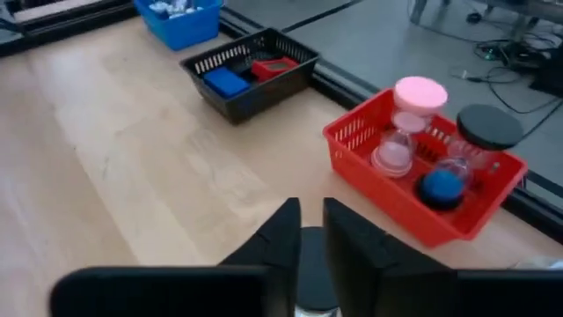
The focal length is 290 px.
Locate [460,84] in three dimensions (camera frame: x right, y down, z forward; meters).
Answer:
(1.143, -0.485, 1.819)

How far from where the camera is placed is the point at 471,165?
0.24 m

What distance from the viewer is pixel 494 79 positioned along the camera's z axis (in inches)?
73.05

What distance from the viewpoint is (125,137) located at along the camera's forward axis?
14.10 inches

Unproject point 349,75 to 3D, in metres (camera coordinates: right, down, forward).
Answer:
(0.453, -0.572, 1.917)

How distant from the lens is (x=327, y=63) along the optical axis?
202.1 cm

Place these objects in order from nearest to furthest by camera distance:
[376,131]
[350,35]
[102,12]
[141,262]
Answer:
1. [141,262]
2. [376,131]
3. [102,12]
4. [350,35]

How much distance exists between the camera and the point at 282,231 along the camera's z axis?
0.251 ft

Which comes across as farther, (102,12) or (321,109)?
(102,12)

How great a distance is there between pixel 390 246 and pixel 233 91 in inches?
12.93

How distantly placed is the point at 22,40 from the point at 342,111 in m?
0.55

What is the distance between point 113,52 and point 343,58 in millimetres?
1814

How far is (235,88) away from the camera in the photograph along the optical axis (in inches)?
14.48

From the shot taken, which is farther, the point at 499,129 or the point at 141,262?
the point at 141,262

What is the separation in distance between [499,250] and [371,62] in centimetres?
197.2

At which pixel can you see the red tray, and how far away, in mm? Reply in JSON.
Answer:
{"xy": [386, 198], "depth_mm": 265}

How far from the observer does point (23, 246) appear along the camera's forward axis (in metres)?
0.27

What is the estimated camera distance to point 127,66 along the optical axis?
0.46 meters
